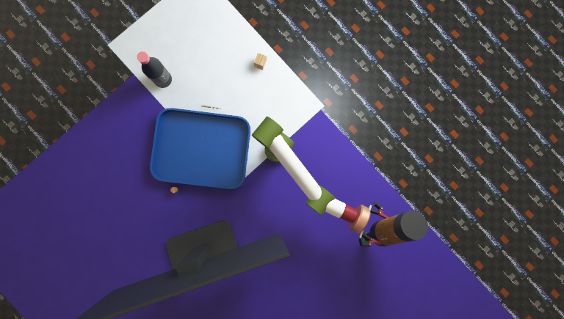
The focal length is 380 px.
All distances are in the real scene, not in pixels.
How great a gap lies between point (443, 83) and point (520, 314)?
1225mm

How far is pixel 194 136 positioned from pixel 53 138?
997 mm

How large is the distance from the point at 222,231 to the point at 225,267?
14.15 inches

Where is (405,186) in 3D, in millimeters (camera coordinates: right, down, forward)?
(618, 137, 1936)

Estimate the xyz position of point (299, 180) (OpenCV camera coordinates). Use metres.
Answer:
(0.050, 0.060, 1.072)

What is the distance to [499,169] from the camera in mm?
1975

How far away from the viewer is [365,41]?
6.445ft

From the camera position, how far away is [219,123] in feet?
4.17

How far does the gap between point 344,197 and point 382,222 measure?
0.21 m

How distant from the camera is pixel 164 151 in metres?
1.25

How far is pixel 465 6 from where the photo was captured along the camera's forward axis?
201.2cm

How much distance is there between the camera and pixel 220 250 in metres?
1.24

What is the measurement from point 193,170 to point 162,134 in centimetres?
15.7

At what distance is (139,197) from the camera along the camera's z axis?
1242 mm

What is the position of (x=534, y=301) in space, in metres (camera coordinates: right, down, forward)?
(1.265, 0.715, 1.948)

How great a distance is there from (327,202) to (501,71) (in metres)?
1.48

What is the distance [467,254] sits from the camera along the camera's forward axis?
193.8 cm

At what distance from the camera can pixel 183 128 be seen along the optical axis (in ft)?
4.14
